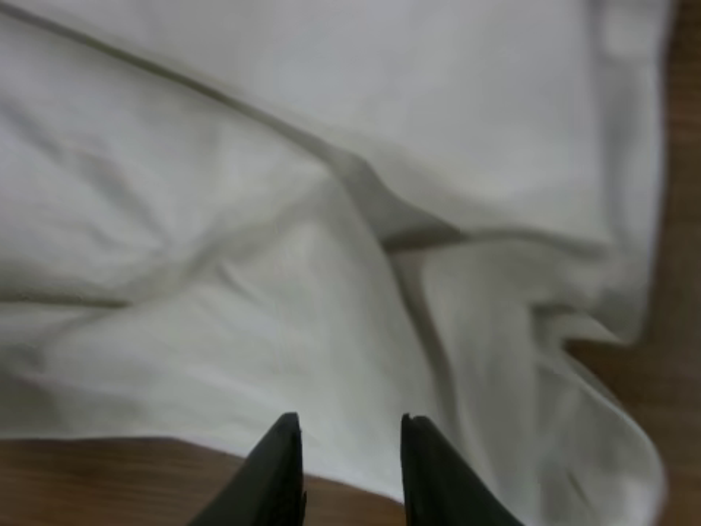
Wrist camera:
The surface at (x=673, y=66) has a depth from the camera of 11.9 centimetres.
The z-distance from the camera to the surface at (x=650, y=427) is 16.7 centimetres.
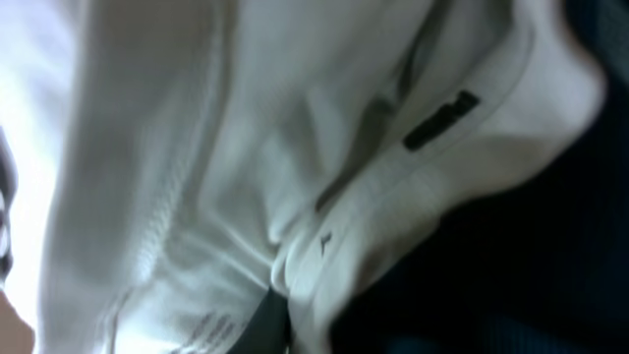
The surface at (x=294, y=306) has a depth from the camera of 7.6 centimetres.
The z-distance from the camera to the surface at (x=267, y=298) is 7.7 centimetres.
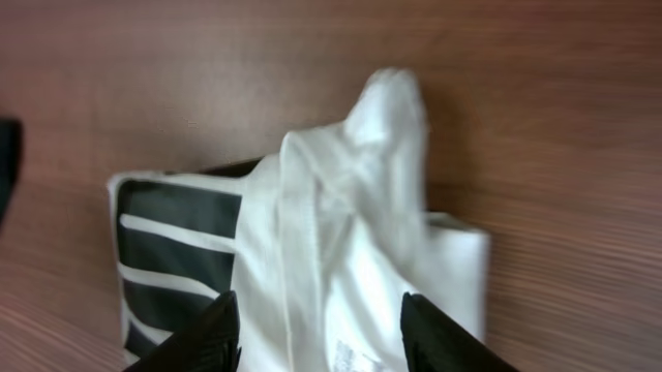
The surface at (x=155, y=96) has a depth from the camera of 24.9 centimetres.
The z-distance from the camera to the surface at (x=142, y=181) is 18.7 centimetres.
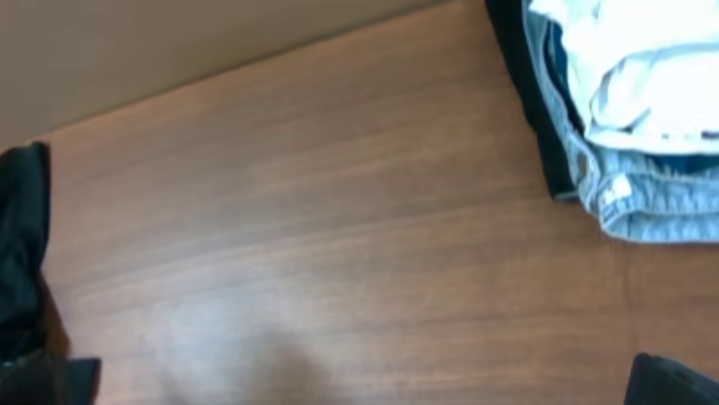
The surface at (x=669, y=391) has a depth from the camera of 8.5 centimetres.
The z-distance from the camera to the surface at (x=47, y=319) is 70.4 centimetres.
